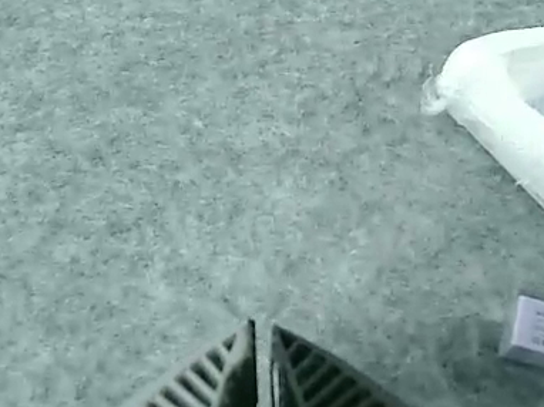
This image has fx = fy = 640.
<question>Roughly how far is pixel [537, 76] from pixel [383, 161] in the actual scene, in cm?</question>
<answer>Somewhere around 6.5 centimeters.</answer>
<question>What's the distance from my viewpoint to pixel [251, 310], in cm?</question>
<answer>It's roughly 20.1 centimeters from the lens.</answer>
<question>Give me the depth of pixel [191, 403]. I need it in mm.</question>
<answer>The depth is 101 millimeters.</answer>
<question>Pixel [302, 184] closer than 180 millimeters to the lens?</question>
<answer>No</answer>
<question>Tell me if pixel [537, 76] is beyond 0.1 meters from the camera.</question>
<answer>Yes</answer>
